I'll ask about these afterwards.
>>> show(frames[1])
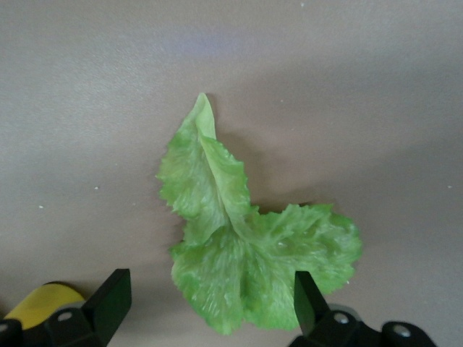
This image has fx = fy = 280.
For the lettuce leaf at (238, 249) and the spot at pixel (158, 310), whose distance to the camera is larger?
the spot at pixel (158, 310)
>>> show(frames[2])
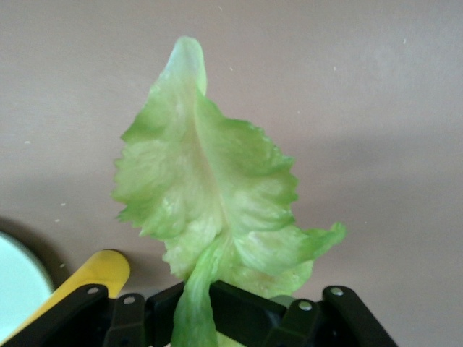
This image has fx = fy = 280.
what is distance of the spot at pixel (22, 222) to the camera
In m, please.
0.300 m
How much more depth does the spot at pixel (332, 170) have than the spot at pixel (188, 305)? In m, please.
0.187 m
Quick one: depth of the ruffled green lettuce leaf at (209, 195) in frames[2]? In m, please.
0.132 m
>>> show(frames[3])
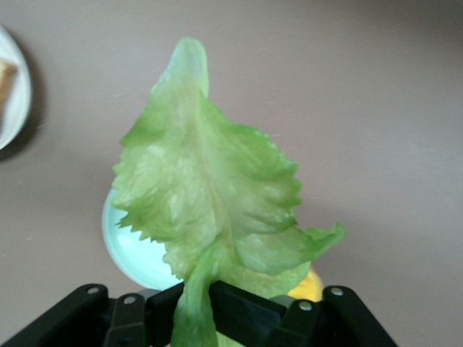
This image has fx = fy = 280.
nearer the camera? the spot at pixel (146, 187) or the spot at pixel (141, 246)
the spot at pixel (146, 187)
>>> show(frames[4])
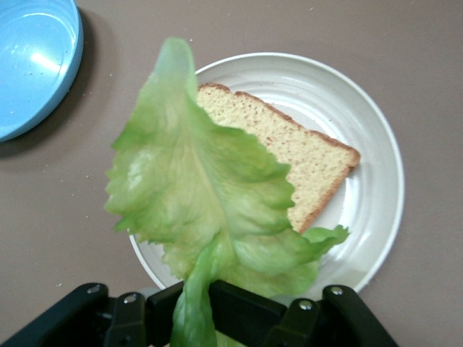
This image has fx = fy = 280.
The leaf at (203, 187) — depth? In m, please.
0.128 m
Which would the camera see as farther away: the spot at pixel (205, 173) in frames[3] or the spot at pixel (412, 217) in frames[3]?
the spot at pixel (412, 217) in frames[3]
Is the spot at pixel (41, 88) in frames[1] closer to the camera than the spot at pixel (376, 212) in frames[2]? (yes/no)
yes
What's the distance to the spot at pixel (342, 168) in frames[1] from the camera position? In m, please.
0.177 m
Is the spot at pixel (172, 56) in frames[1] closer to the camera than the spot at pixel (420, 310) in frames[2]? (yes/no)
yes
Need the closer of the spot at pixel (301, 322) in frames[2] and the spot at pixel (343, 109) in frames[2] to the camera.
the spot at pixel (301, 322) in frames[2]
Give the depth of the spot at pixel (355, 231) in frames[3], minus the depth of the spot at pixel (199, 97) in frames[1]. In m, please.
0.245 m
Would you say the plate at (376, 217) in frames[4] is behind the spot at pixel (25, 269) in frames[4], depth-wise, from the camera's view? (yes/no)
no
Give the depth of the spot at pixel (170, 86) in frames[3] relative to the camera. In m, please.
0.124 m
